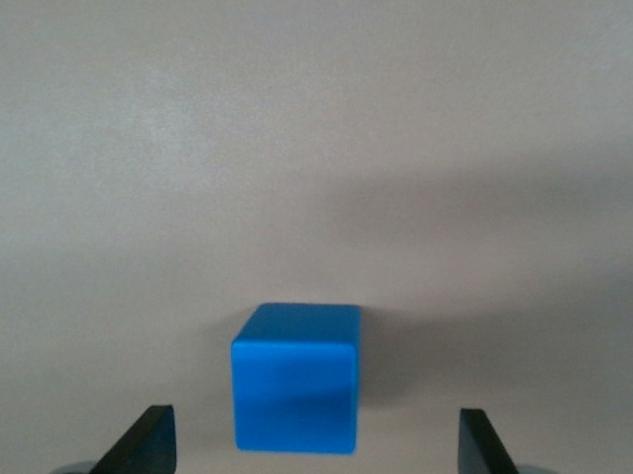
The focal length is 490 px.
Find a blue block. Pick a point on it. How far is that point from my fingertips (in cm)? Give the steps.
Where the fingertips would meet: pixel (322, 420), depth ~ 16.4 cm
Blue block: pixel (297, 376), depth ~ 18.9 cm
Forward = object depth - fingertip depth = 18.9 - 16.4 = 2.5 cm
Right of the fingertips ~ -1.1 cm
Down from the fingertips ~ -0.8 cm
Straight-line distance = sqrt(forward**2 + right**2 + down**2) = sqrt(2.5**2 + (-1.1)**2 + (-0.8)**2) = 2.8 cm
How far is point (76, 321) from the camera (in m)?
0.240
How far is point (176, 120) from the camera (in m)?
0.219
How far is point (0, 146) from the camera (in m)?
0.224
